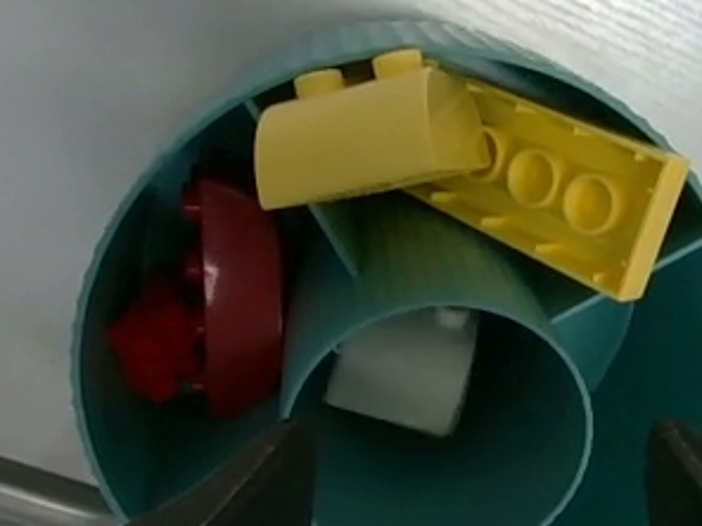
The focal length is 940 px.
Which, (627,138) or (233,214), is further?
(233,214)

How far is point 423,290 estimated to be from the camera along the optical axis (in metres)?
0.176

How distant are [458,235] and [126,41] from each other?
0.389ft

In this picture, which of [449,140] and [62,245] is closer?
[449,140]

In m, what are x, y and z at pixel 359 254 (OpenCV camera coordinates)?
(0.002, -0.002, 0.199)

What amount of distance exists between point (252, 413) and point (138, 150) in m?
0.088

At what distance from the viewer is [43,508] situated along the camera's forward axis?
0.314 m

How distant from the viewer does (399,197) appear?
0.752ft

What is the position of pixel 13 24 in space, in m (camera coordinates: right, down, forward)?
(-0.089, -0.064, 0.268)

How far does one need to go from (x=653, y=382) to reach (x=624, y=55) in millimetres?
101

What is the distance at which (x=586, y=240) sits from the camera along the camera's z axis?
0.194 meters

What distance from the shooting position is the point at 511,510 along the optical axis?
19.8 centimetres

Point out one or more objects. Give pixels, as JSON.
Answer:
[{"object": "bowl", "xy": [688, 406]}]

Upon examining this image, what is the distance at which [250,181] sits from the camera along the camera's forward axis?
9.01 inches

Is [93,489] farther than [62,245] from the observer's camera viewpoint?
Yes

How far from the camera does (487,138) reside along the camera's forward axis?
0.691 ft

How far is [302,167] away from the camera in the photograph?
161 millimetres
